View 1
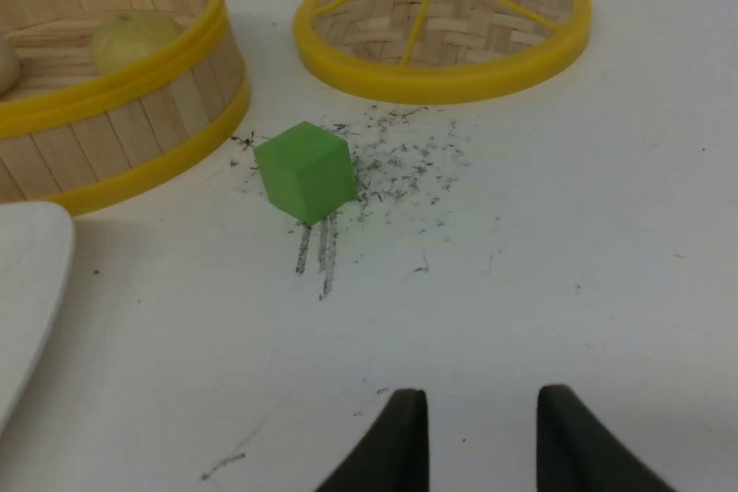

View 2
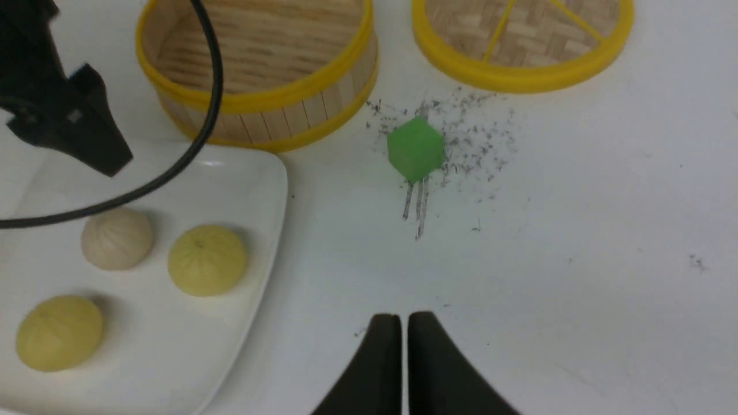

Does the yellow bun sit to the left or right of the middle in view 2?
left
